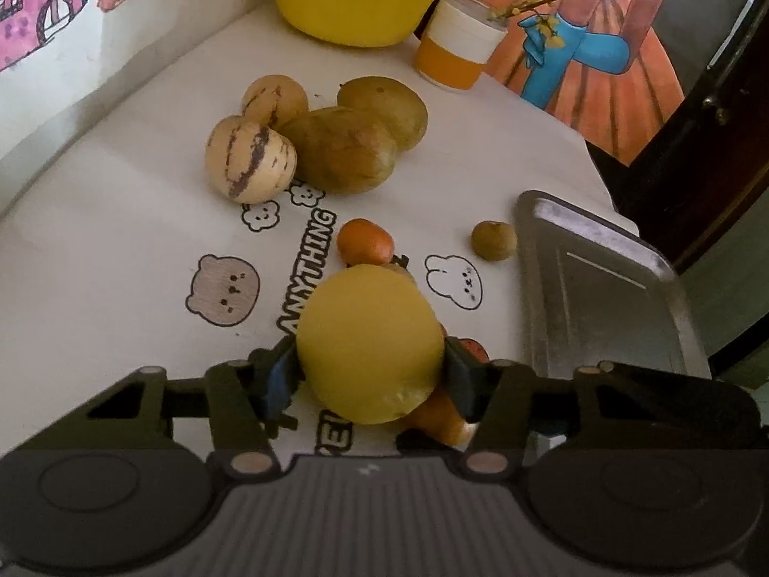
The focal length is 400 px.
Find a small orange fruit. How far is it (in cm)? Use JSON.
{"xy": [361, 241], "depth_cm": 19.8}
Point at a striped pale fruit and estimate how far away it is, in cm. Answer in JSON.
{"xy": [250, 163], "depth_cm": 18.2}
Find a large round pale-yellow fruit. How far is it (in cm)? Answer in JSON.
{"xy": [370, 338], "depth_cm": 12.8}
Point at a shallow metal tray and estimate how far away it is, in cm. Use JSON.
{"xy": [602, 294], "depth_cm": 28.0}
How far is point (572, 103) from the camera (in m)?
0.744
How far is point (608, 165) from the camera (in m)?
0.835
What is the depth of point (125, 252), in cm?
16.4
